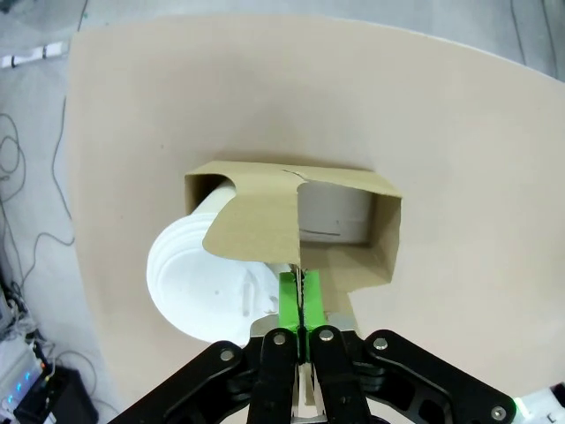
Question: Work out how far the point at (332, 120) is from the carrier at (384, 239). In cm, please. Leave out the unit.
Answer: 13.1

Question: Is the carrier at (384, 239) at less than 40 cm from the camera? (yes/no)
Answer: Yes.

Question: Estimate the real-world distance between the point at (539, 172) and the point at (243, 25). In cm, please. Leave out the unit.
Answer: 41.5

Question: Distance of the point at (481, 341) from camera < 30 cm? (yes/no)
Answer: No.

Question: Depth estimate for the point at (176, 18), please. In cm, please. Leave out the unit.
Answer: 28.2

